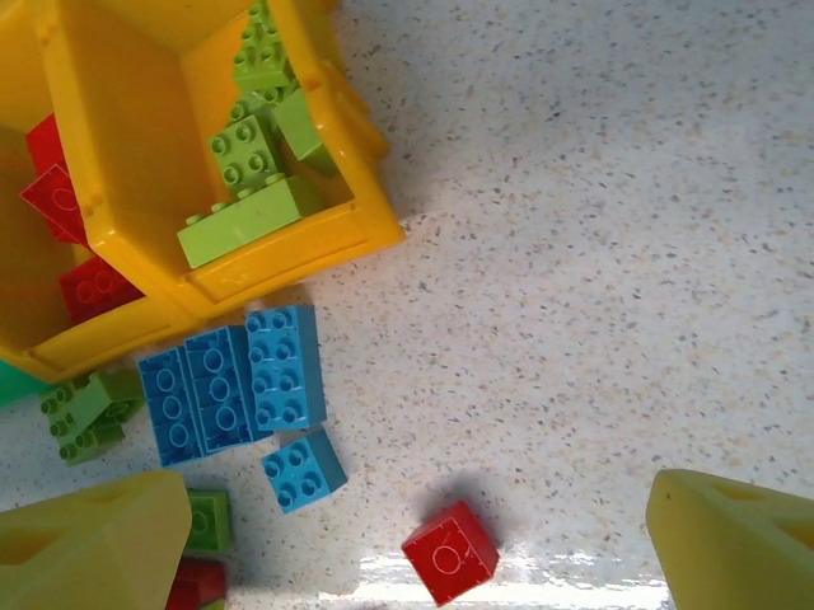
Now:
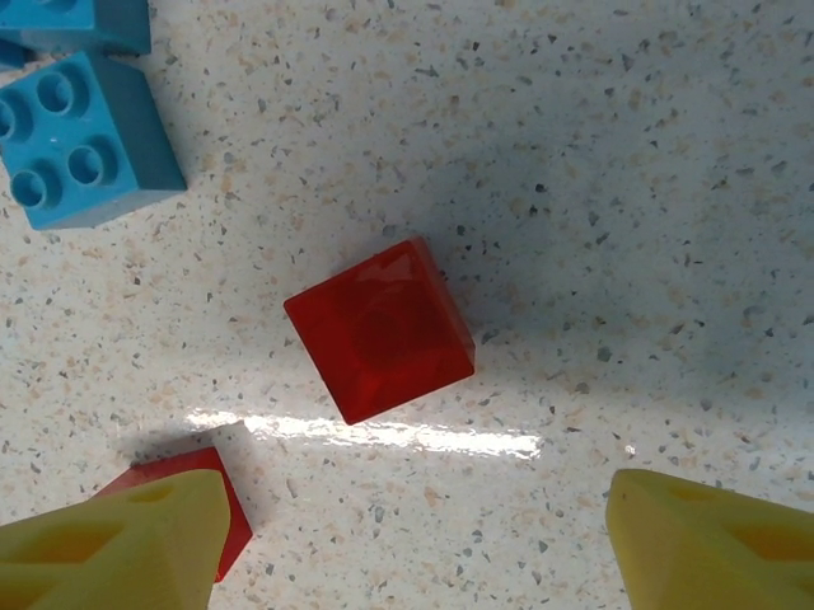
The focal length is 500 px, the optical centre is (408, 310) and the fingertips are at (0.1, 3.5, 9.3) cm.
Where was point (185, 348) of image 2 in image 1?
[352, 564]
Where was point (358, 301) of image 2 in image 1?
[434, 544]
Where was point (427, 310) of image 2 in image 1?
[467, 547]
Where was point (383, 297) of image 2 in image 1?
[446, 541]
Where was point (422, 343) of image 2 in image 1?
[467, 563]
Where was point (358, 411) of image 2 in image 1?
[442, 600]
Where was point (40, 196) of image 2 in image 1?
[289, 501]
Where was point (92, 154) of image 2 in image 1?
[310, 482]
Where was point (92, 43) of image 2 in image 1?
[307, 432]
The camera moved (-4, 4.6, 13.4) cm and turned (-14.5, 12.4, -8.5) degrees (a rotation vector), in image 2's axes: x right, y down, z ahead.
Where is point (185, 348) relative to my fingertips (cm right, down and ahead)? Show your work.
Same point in image 1: (352, 564)
Lens distortion: small
With the camera's turn undone = (352, 564) rotated by (14.5, -12.4, 8.5) degrees = (221, 411)
Disparity in y = 411 - 348 = 63 px
Pixels from centre = 411 - 310 = 101 px
Depth = (focal length × move down - pixels from centre × move ahead) / disparity = (500 × 4.6 - 101 × 13.4) / 63 = (2300 - 1353.4) / 63 = 946.6 / 63 = 15.0 cm
Right of the camera = (x - centre x) × depth / focal length = (185 - 408) × 15.0 / 500 = -6.7 cm
Down from the camera = (y - centre y) × depth / focal length = (348 - 310) × 15.0 / 500 = 1.1 cm
From the fingertips = (right, down, depth) - fingertips = (-6.7, 1.1, 15.0) - (0.1, 3.5, 9.3) = (-6.8, -2.4, 5.7) cm
Would the fingertips close on that exact spot? no
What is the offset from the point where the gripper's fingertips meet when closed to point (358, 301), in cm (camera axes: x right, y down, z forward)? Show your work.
Same point in image 1: (434, 544)
Lens distortion: small
With the camera's turn undone = (434, 544) rotated by (14.5, -12.4, 8.5) degrees = (303, 400)
Disparity in y = 400 - 301 = 99 px
Pixels from centre = 400 - 310 = 90 px
Depth = (focal length × move down - pixels from centre × move ahead) / disparity = (500 × 4.6 - 90 × 13.4) / 99 = (2300 - 1206) / 99 = 1094 / 99 = 11.1 cm
Right of the camera = (x - centre x) × depth / focal length = (358 - 408) × 11.1 / 500 = -1.1 cm
Down from the camera = (y - centre y) × depth / focal length = (301 - 310) × 11.1 / 500 = -0.2 cm
From the fingertips = (right, down, depth) - fingertips = (-1.1, -0.2, 11.1) - (0.1, 3.5, 9.3) = (-1.2, -3.7, 1.8) cm
Would the fingertips close on that exact spot? no
